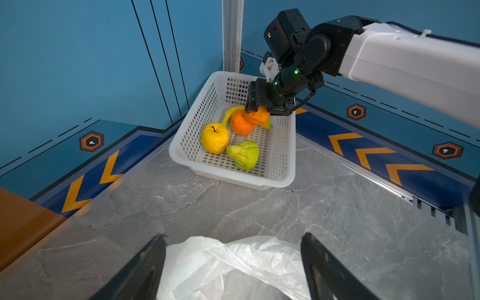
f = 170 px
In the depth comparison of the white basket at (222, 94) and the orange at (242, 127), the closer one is the orange.
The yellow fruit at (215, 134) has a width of 72 mm.
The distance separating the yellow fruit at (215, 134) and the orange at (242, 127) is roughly 93 mm.
